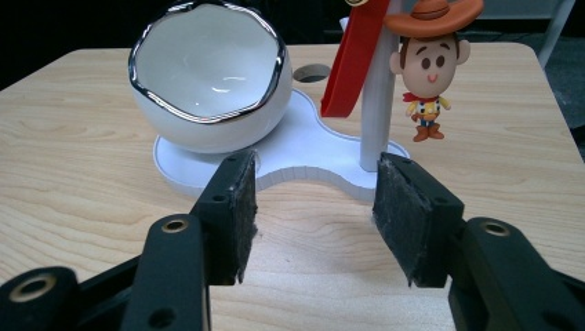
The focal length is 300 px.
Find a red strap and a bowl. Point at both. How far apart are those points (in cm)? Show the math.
Red strap: pixel (353, 55), depth: about 14.9 cm
Bowl: pixel (210, 72), depth: about 30.0 cm
Gap across the image: about 11.9 cm
Depth gap = 30.0 - 14.9 = 15.1 cm
Total distance = sqrt(gap across the image^2 + depth gap^2) = sqrt(11.9^2 + 15.1^2) = 19.2 cm
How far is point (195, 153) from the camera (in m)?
0.28
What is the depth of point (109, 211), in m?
0.27
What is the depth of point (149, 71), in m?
0.25
